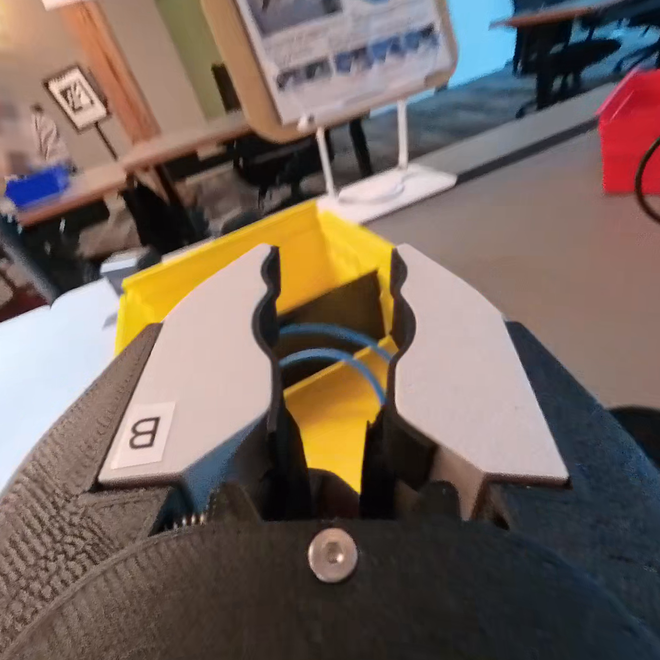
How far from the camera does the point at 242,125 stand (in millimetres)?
1582

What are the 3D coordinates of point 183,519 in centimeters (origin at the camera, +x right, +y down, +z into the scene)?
(-2.3, 2.9, 6.8)

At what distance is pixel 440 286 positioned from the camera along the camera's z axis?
10.3 centimetres

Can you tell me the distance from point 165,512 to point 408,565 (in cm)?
3.5

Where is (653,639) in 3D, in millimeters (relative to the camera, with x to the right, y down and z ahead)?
(35, 32, 47)

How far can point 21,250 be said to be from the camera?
0.634 metres

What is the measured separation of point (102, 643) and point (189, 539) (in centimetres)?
1.2

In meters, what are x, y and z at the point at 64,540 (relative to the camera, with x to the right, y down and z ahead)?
(-0.036, 0.028, 0.060)

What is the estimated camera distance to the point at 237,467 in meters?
0.071

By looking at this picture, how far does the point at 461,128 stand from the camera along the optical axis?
324.8 centimetres

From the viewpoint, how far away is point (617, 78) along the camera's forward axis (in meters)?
3.051

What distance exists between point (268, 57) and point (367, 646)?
608 millimetres

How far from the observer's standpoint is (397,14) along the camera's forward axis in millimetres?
517

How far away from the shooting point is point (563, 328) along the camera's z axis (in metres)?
0.327

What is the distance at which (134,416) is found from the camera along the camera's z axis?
0.075 m
